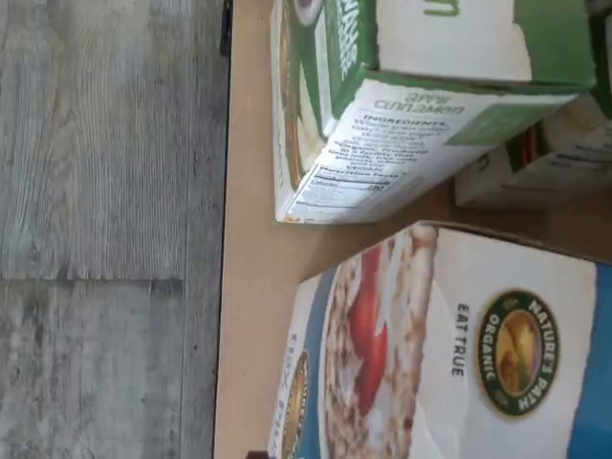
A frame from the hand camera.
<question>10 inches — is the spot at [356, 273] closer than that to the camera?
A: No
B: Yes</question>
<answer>B</answer>
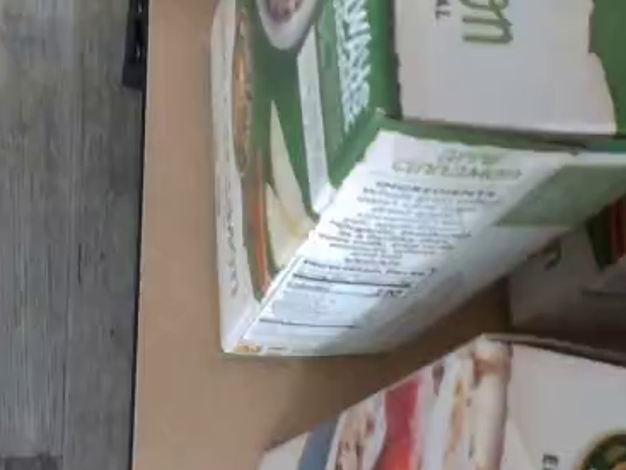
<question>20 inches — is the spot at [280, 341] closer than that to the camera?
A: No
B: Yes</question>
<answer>B</answer>
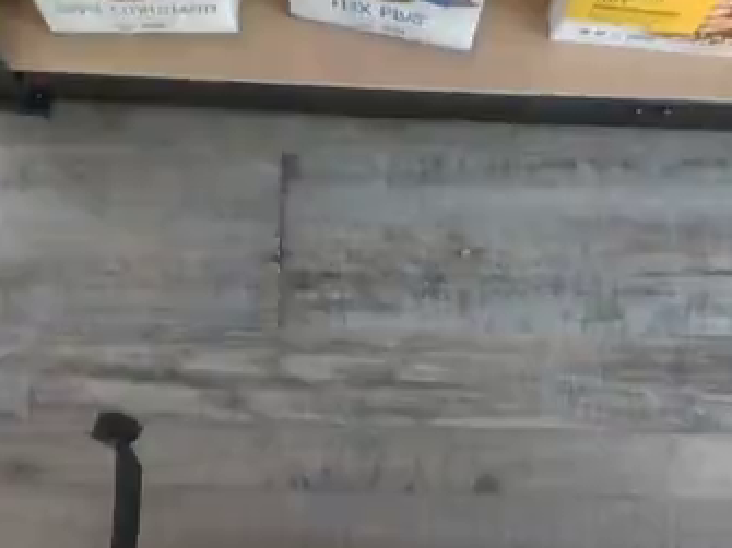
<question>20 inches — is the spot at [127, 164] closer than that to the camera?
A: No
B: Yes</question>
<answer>A</answer>
